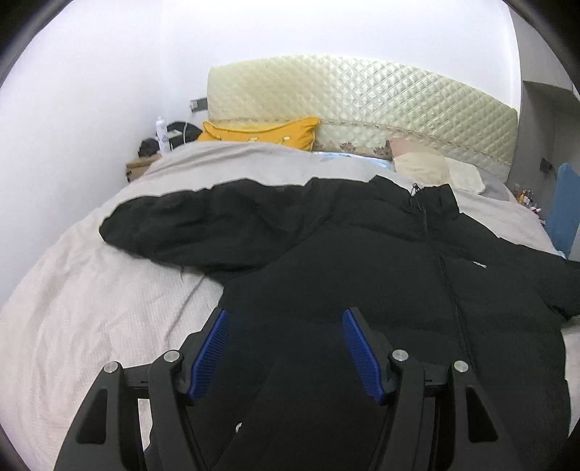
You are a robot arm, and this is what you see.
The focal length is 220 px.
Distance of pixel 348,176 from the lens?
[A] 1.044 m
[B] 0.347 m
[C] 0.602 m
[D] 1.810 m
[C]
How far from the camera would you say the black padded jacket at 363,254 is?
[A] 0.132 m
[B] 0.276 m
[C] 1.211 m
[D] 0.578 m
[B]
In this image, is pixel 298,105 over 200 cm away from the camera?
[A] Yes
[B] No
[B]
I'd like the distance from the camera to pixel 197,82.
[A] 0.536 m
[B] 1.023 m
[B]
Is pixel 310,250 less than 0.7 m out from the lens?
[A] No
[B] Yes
[B]
